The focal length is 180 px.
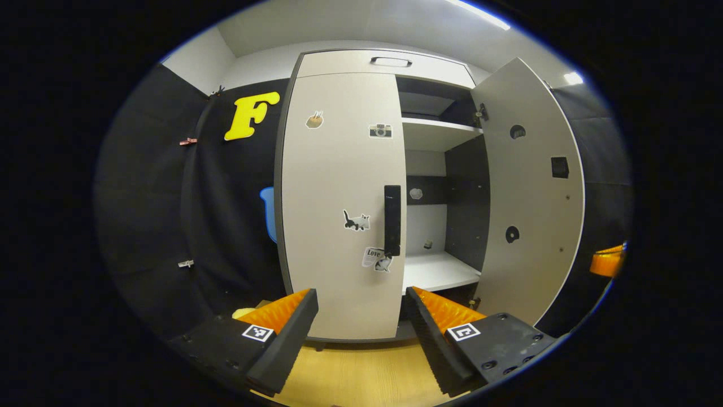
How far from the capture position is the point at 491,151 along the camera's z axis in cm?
34.1

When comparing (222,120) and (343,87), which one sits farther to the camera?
(222,120)

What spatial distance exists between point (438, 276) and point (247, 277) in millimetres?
901

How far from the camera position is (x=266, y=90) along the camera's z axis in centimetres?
69.7

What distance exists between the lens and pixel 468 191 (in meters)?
0.492

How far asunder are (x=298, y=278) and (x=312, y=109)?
1.442ft

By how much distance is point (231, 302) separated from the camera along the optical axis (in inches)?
28.90

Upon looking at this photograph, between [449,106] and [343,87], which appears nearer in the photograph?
[343,87]

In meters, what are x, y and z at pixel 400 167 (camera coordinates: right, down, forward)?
(0.086, -0.092, 0.364)

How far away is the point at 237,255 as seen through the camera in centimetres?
73.8

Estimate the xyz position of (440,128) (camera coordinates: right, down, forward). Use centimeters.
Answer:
(20.9, -22.5, 39.3)

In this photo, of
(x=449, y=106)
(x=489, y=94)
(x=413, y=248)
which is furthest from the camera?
(x=413, y=248)

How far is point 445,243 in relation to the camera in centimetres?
66.8

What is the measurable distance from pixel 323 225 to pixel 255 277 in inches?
28.39

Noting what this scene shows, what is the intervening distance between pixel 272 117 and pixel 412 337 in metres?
1.179

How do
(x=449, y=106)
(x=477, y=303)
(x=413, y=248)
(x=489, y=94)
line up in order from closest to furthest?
(x=489, y=94) < (x=477, y=303) < (x=449, y=106) < (x=413, y=248)

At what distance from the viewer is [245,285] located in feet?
2.478

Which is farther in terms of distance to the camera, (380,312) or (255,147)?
(255,147)

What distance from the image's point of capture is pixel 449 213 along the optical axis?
2.080 ft

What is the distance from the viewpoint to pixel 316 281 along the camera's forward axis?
0.371 meters

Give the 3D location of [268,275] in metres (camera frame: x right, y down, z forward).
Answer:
(-0.460, 0.397, 0.769)

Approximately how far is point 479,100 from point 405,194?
0.372 metres

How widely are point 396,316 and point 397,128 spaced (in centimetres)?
52.8
